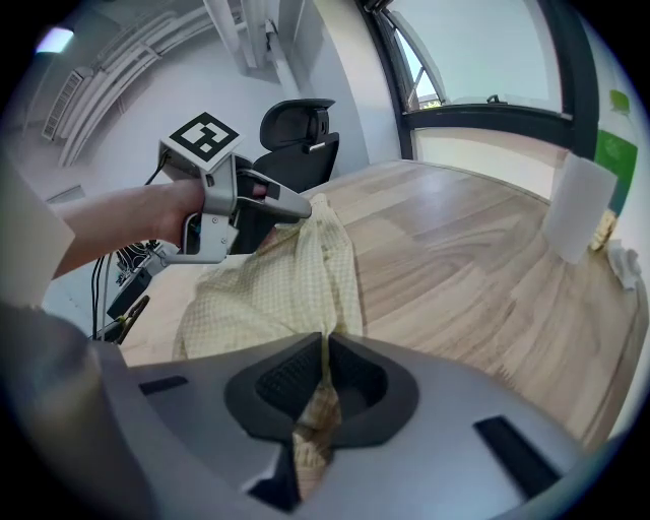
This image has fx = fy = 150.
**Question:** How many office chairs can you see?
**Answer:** One

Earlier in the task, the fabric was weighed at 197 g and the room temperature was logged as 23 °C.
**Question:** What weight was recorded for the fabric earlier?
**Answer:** 197 g

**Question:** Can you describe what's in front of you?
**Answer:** A checked yellowish cloth is held between your gripper and another hand-held gripper over a wooden table, with a black chair and a window behind.

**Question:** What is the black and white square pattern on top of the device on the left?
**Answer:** A fiducial marker

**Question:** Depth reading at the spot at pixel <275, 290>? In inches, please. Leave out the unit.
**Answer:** 6

